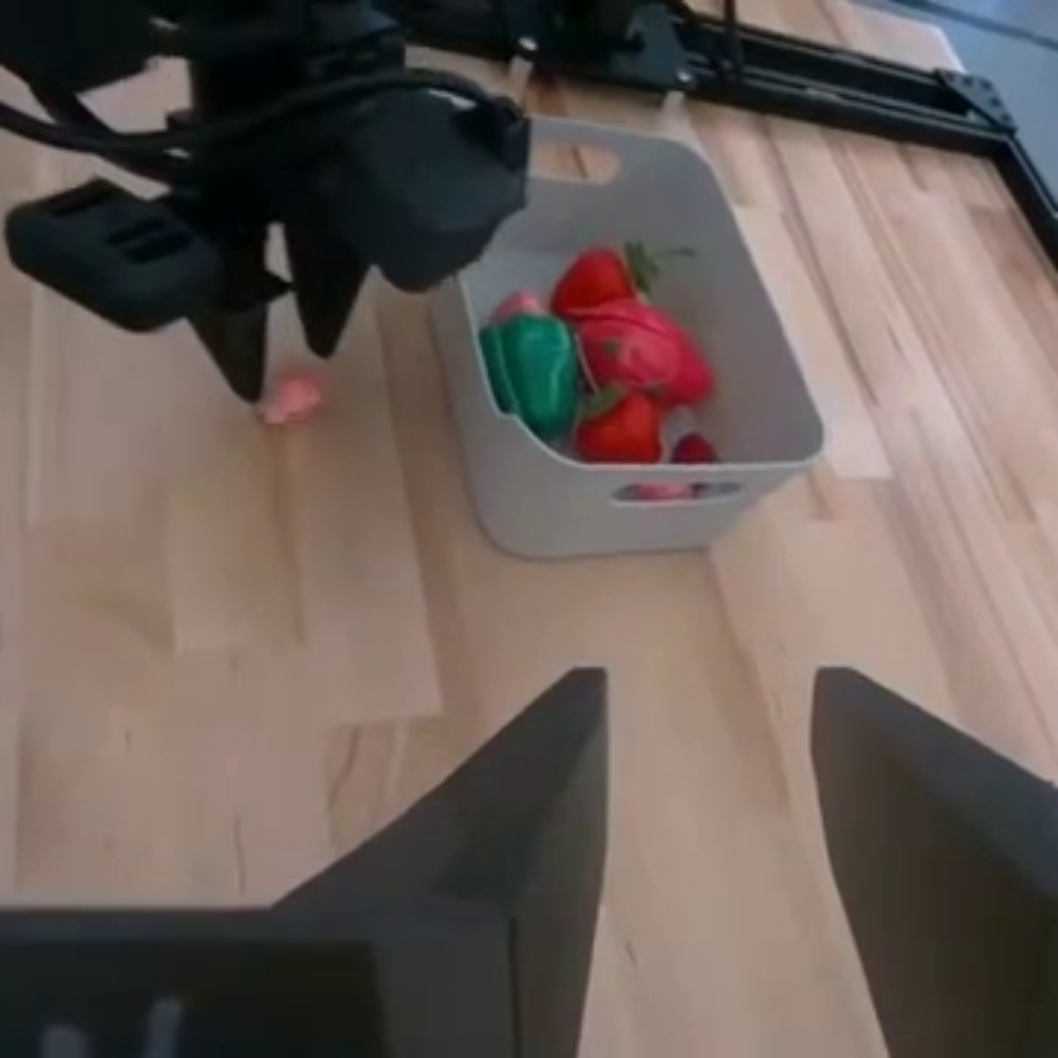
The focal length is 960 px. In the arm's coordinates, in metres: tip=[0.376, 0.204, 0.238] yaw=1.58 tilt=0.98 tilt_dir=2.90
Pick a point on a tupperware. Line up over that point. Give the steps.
Tupperware: at (580, 504)
Going straight down, the gripper lands at: (393, 992)
Gap right in the picture ≈ 0.042 m
Gap up in the picture ≈ 0.169 m
Picture right, in the arm's axes = (cos(yaw), sin(yaw)) = (cos(1.58), sin(1.58)) = (-0.009, 1.000)
Picture up, in the arm's axes = (-sin(yaw), cos(yaw)) = (-1.000, -0.009)
Move = gap right · picture right + gap up · picture up = 0.042 · (-0.009, 1.000) + 0.169 · (-1.000, -0.009) = (-0.169, 0.040) m
Target = tip + move = (0.376, 0.204) + (-0.169, 0.040) = (0.207, 0.244) m
Distance to move = √((-0.169)² + 0.040²) = 0.174 m
Lined up before moving (within 0.02 m)? 0.174 ≥ 0.02, so no
